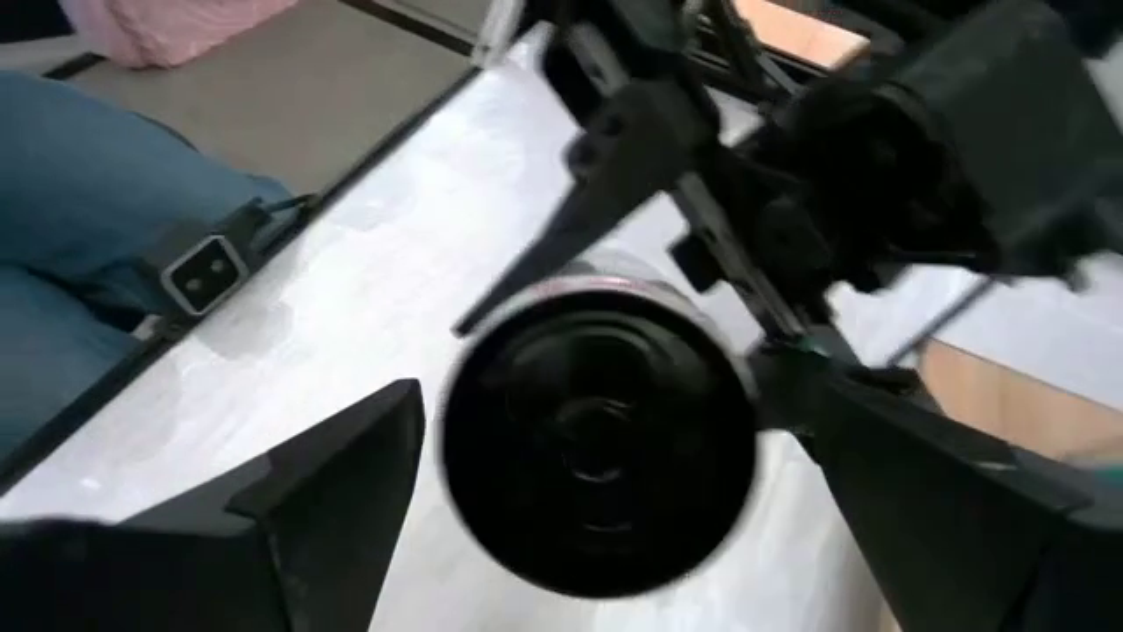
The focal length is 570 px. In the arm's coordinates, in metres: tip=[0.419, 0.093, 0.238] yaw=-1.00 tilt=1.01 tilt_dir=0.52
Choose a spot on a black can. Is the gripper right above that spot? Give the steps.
Black can: pixel (599, 420)
Where the gripper would land: (615, 413)
Offset right in the image ≈ -0.005 m
Offset up in the image ≈ -0.005 m
Image right, in the arm's axes = (cos(yaw), sin(yaw)) = (cos(-1.00), sin(-1.00)) = (0.540, -0.841)
Image up, in the arm's axes = (-sin(yaw), cos(yaw)) = (0.841, 0.540)
Move = offset right * image right + offset up * image up = -0.005 * (0.540, -0.841) + (-0.005) * (0.841, 0.540) = (-0.007, 0.002) m
Target = tip + move = (0.419, 0.093) + (-0.007, 0.002) = (0.412, 0.095) m
Length of the move = sqrt((-0.007)^2 + 0.002^2) = 0.007 m
Lined up (within 0.02 m)? 0.007 < 0.02, so yes
